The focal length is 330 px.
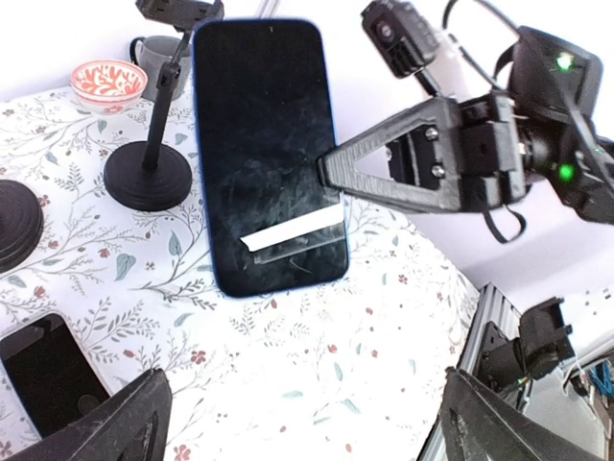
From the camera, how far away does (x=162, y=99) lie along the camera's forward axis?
290 millimetres

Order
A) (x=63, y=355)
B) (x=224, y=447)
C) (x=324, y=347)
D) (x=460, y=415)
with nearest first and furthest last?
1. (x=460, y=415)
2. (x=63, y=355)
3. (x=224, y=447)
4. (x=324, y=347)

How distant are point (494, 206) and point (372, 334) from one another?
0.258 m

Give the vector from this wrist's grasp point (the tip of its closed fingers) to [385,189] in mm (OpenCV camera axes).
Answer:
(41, -70, 70)

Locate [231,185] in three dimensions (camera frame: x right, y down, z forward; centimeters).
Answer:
(-3.5, -1.9, 15.3)

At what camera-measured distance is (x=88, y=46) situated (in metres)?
0.393

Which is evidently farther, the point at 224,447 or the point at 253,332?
the point at 253,332

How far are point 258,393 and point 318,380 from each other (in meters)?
0.066

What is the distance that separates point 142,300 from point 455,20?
1.976 feet

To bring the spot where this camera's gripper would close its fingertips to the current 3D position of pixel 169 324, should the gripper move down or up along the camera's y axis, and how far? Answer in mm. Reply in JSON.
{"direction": "down", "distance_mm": 38}

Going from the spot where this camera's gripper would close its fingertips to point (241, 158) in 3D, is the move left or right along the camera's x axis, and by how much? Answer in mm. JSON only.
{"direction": "left", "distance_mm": 31}

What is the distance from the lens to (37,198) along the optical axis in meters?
0.275

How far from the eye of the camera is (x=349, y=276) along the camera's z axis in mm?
418

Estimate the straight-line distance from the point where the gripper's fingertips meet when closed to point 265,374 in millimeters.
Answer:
212

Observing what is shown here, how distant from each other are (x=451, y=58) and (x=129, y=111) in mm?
443

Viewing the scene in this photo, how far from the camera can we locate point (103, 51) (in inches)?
16.61

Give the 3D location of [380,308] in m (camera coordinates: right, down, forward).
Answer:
(0.098, 0.107, 0.405)

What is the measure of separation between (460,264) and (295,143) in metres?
0.559

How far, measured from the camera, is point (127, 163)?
34.8 centimetres

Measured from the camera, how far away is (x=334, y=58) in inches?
23.50

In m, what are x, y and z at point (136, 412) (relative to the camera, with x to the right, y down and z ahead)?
(-0.045, 0.051, 0.071)

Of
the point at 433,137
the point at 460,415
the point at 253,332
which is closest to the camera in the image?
the point at 460,415

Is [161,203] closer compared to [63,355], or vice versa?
[63,355]

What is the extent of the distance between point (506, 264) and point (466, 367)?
25.9cm

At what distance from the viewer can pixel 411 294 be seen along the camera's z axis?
449 millimetres

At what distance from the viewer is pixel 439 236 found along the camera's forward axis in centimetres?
60.2

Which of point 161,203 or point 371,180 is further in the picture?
point 161,203
